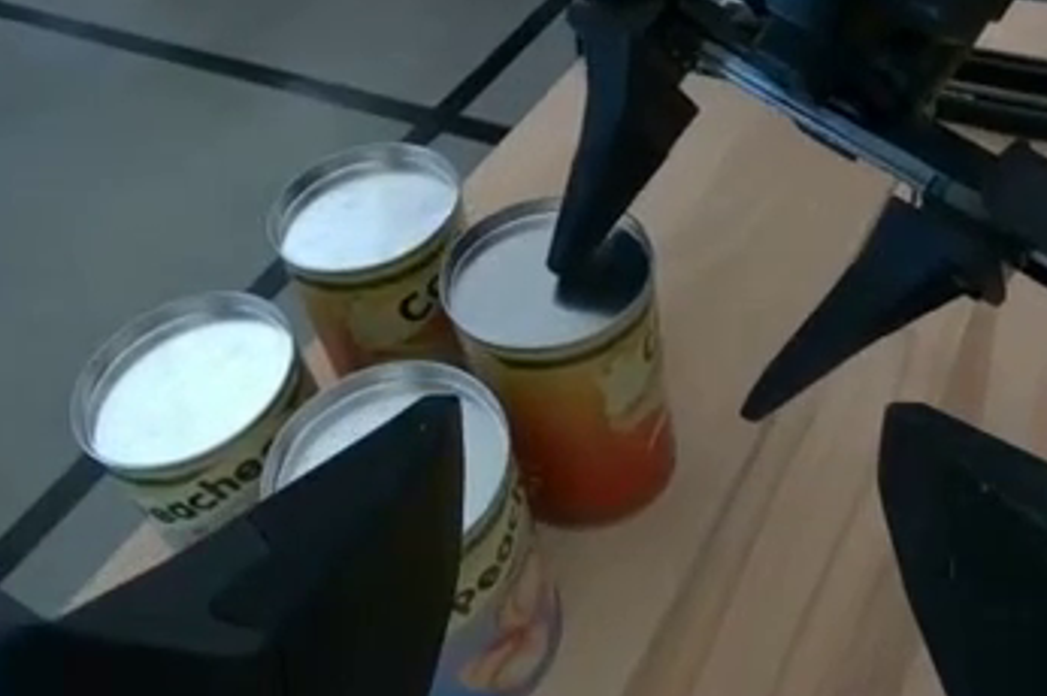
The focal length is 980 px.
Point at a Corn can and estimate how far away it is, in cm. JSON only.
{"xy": [549, 349], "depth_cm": 28.6}
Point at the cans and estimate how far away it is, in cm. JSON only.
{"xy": [591, 422], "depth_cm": 31.6}
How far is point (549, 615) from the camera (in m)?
0.307
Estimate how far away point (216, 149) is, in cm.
227.5
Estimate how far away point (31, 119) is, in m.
2.447
